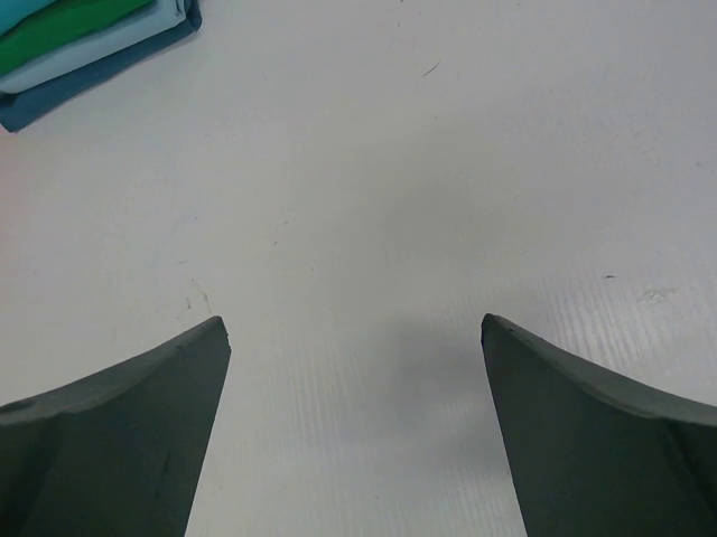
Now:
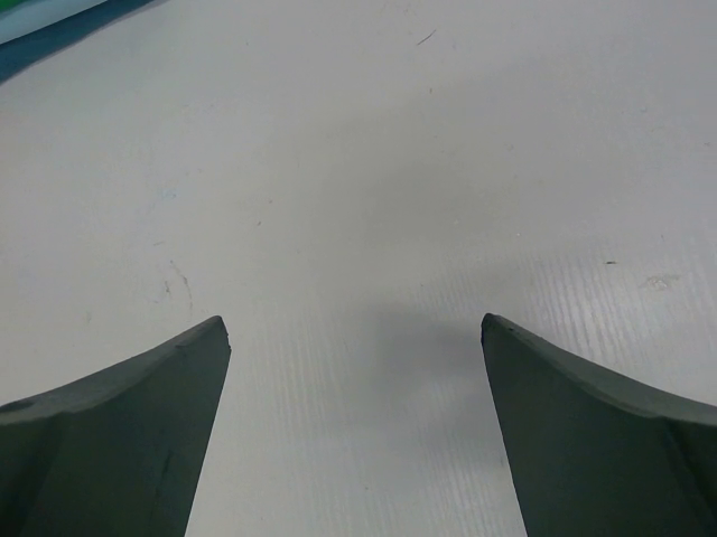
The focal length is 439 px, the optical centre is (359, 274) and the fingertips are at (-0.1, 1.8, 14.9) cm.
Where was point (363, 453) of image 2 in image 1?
[375, 464]
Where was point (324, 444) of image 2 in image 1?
[337, 455]
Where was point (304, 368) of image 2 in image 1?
[318, 382]
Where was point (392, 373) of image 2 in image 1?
[404, 388]
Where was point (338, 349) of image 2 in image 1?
[351, 364]
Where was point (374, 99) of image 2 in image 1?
[384, 127]
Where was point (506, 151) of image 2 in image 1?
[509, 174]
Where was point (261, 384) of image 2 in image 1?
[276, 397]
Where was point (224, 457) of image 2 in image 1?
[240, 467]
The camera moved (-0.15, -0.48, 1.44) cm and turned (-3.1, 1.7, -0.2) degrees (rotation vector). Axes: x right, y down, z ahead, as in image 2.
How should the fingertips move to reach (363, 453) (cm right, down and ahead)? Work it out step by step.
In image 1: (375, 464)
Lens distortion: small
Corrected for the turn = (375, 464) rotated by (3.1, -1.7, 0.2) degrees = (361, 436)
Shift in y = 436 − 453 = -17 px
Pixels from centre = 436 − 274 = 162 px
Depth = (focal length × move down − pixels from centre × move ahead) / shift = (439 × (-0.48) − 162 × 1.44) / (-17) = (-210.72 − 233.28) / (-17) = -444 / (-17) = 26.1 cm
Right of the camera = (x − centre x) × depth / focal length = (363 − 359) × 26.1 / 439 = 0.2 cm
Down from the camera = (y − centre y) × depth / focal length = (453 − 274) × 26.1 / 439 = 10.6 cm
Offset = (right, down, depth) − fingertips = (0.2, 10.6, 26.1) − (-0.1, 1.8, 14.9) = (0.3, 8.8, 11.2) cm
Between the fingers? no
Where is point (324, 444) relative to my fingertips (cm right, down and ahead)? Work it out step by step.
In image 1: (337, 455)
Lens distortion: small
Corrected for the turn = (337, 455) rotated by (3.1, -1.7, 0.2) degrees = (324, 428)
Shift in y = 428 − 444 = -16 px
Pixels from centre = 428 − 274 = 154 px
Depth = (focal length × move down − pixels from centre × move ahead) / shift = (439 × (-0.48) − 154 × 1.44) / (-16) = (-210.72 − 221.76) / (-16) = -432.48 / (-16) = 27.0 cm
Right of the camera = (x − centre x) × depth / focal length = (324 − 359) × 27.0 / 439 = -2.2 cm
Down from the camera = (y − centre y) × depth / focal length = (444 − 274) × 27.0 / 439 = 10.5 cm
Offset = (right, down, depth) − fingertips = (-2.2, 10.5, 27.0) − (-0.1, 1.8, 14.9) = (-2.1, 8.7, 12.1) cm
Between the fingers? no
